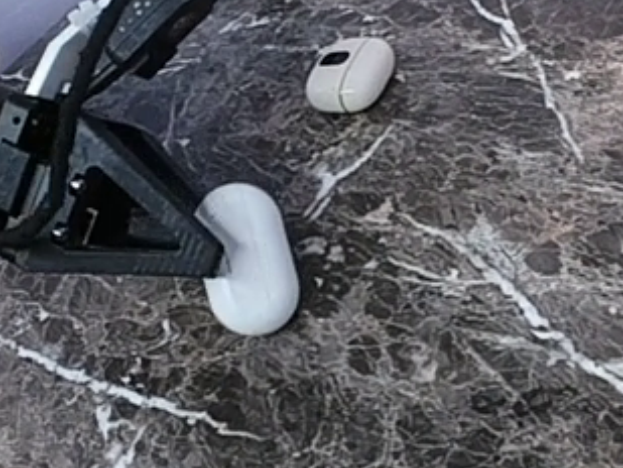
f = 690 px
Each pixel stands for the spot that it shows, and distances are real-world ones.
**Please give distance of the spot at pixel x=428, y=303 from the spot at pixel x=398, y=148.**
About 3.9 inches apart.

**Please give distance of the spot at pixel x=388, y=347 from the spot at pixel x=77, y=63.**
About 6.7 inches apart.

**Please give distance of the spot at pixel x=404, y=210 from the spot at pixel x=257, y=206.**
About 2.7 inches apart.

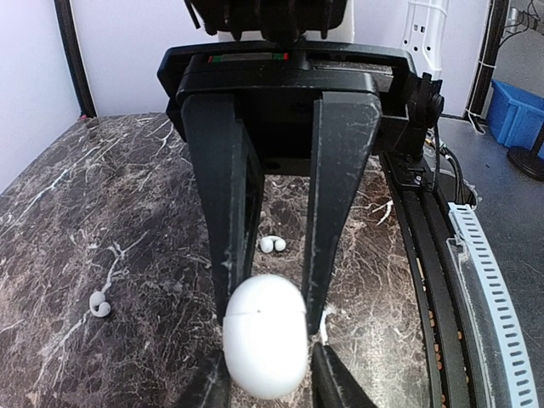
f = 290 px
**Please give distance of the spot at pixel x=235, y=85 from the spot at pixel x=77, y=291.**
About 11.9 inches apart.

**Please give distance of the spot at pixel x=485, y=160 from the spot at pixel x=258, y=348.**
About 22.9 inches apart.

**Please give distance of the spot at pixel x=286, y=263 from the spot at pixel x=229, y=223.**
About 8.8 inches apart.

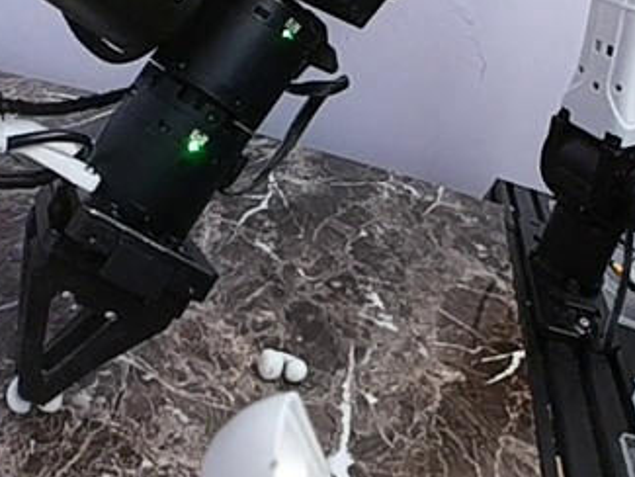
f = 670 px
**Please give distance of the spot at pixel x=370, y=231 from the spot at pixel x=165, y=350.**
About 9.2 inches apart.

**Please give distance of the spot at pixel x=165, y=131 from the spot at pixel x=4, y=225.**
About 9.5 inches apart.

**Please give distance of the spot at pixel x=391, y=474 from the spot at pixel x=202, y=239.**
About 9.1 inches apart.

